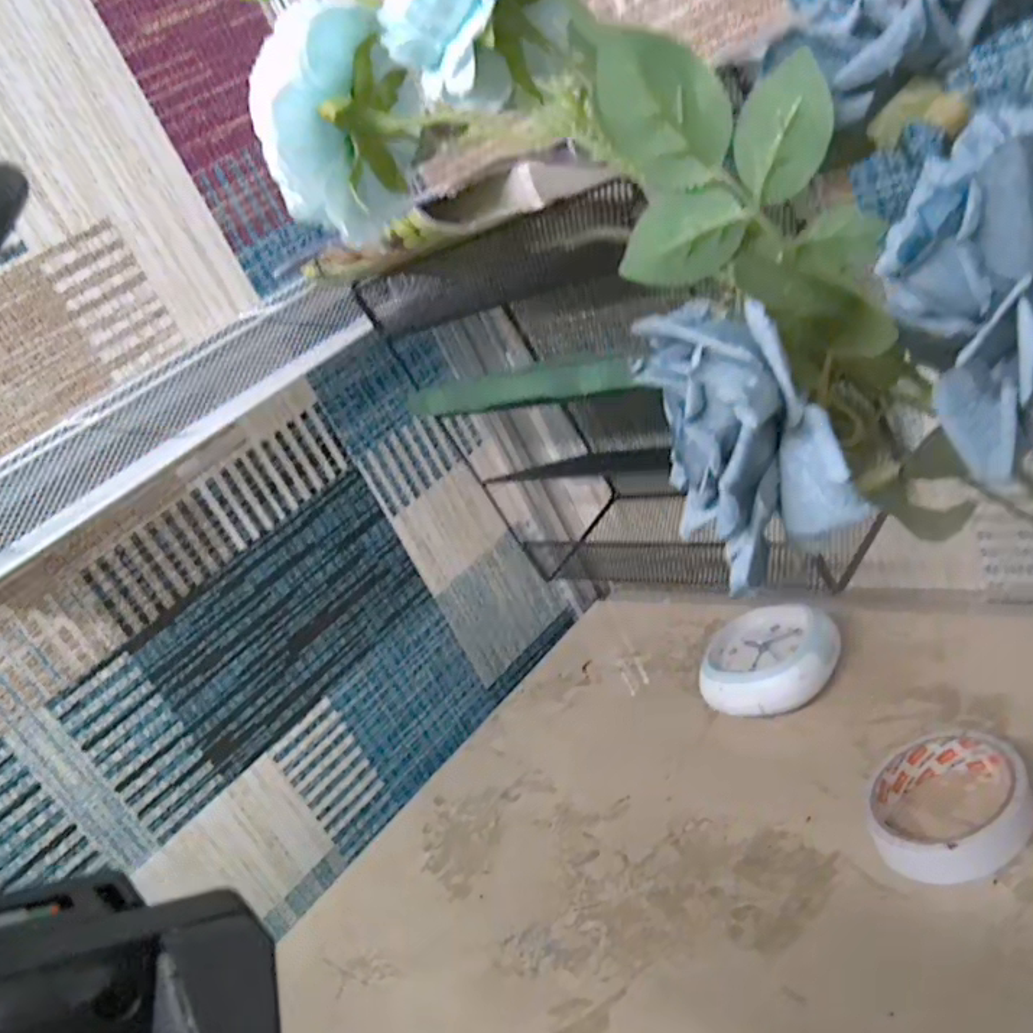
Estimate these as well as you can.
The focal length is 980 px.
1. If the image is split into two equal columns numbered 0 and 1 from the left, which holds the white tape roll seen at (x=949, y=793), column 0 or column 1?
Column 1.
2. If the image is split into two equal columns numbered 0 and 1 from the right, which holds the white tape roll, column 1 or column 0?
Column 0.
